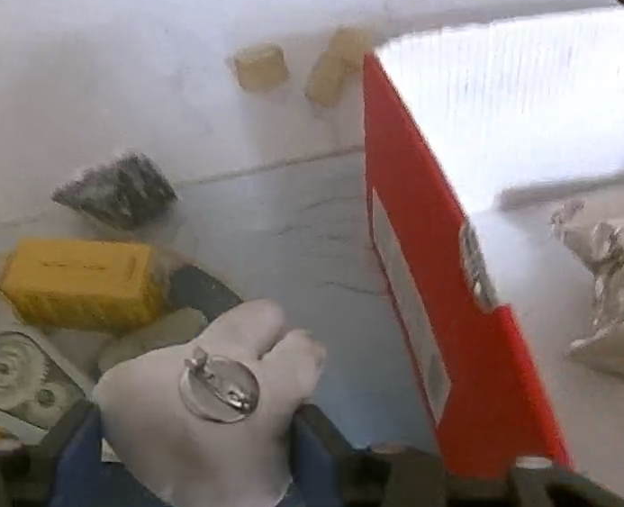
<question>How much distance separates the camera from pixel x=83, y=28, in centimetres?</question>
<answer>I'd say 47.0 cm.</answer>
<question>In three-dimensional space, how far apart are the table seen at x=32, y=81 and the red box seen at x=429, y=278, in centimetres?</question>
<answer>About 33.6 cm apart.</answer>
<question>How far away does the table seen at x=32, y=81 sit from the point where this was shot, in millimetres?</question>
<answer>Estimated at 433 mm.</answer>
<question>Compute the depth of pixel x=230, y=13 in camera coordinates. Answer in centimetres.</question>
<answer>It's 46.4 cm away.</answer>
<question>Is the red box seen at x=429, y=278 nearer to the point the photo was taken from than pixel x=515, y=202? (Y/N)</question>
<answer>Y</answer>
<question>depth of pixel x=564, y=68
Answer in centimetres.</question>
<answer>The depth is 27.3 cm.</answer>
